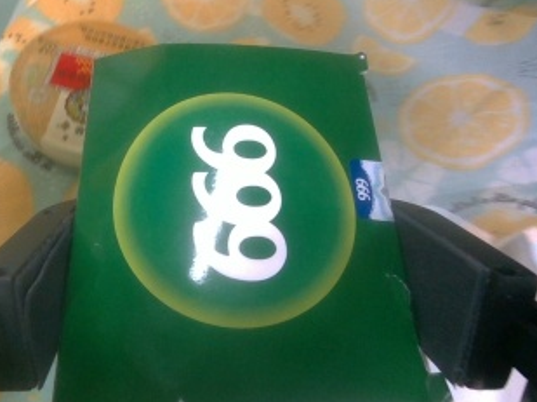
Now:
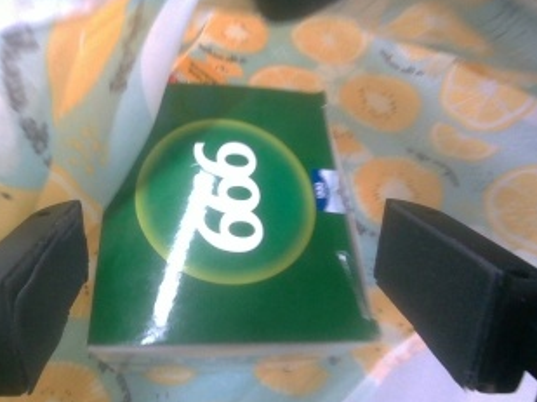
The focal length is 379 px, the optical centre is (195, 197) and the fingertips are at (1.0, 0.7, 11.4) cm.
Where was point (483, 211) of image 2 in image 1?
[398, 126]
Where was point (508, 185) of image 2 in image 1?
[422, 98]
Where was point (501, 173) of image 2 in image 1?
[417, 86]
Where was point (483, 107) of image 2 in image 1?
[405, 17]
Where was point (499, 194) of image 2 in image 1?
[414, 107]
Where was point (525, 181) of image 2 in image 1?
[438, 94]
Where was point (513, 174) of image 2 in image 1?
[428, 87]
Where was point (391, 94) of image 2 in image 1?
[316, 5]
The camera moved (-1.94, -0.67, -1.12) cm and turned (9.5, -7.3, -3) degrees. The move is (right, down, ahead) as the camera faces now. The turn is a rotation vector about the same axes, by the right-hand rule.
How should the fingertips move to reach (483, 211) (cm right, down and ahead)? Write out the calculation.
Match in image 1: (398, 126)
Lens distortion: small, but the parallax is too slight for a reliable depth
Depth: about 19.9 cm
Right of the camera: about 15.4 cm
Down from the camera: about 0.8 cm
From the fingertips = (right, down, depth) - fingertips = (15.4, 0.8, 19.9) - (1.0, 0.7, 11.4) = (14.4, 0.1, 8.5) cm
If I closed now, would that point be between the fingertips? no
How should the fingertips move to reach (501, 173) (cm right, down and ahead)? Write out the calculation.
Match in image 1: (417, 86)
Lens distortion: small, but the parallax is too slight for a reliable depth
Depth: about 20.6 cm
Right of the camera: about 16.9 cm
Down from the camera: about -1.3 cm
From the fingertips = (right, down, depth) - fingertips = (16.9, -1.3, 20.6) - (1.0, 0.7, 11.4) = (15.9, -2.0, 9.2) cm
If I closed now, would that point be between the fingertips? no
